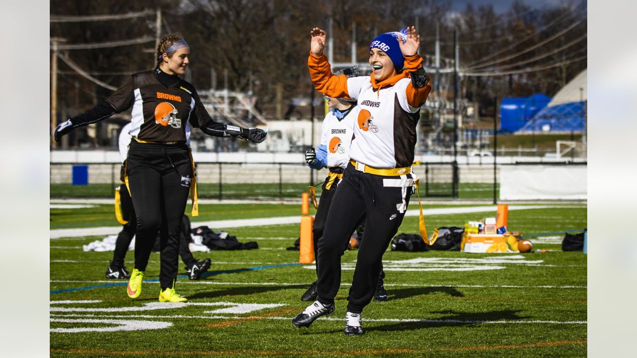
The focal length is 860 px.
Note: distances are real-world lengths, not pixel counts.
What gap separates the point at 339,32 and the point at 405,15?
6381 mm

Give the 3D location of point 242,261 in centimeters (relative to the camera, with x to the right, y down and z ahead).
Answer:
(-107, 117, 1209)

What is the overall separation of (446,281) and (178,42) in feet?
13.4

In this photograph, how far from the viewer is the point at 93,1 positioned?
233 feet

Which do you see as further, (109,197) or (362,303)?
(109,197)

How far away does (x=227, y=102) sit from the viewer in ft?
221

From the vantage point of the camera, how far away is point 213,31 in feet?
236

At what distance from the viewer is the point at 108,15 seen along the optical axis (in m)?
71.1

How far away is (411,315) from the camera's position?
705cm

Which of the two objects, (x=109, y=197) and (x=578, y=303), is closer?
(x=578, y=303)

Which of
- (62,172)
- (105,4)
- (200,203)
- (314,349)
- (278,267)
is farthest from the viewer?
(105,4)

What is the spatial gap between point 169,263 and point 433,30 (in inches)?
2742

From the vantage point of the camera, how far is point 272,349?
17.8 ft

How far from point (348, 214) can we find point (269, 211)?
18.6 metres

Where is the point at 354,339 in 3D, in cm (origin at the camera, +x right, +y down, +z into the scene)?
(24, 109, 581)

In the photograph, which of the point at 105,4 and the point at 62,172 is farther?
the point at 105,4

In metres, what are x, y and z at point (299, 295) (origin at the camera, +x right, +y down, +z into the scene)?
(-0.18, 1.14, 8.34)

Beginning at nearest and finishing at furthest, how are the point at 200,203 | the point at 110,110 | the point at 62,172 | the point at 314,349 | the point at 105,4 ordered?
1. the point at 314,349
2. the point at 110,110
3. the point at 200,203
4. the point at 62,172
5. the point at 105,4

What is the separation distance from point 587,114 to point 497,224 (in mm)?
12004

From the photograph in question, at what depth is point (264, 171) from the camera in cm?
4147

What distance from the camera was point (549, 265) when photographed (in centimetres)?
1132

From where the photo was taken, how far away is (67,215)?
22.7 meters

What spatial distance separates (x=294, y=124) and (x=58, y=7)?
2325cm
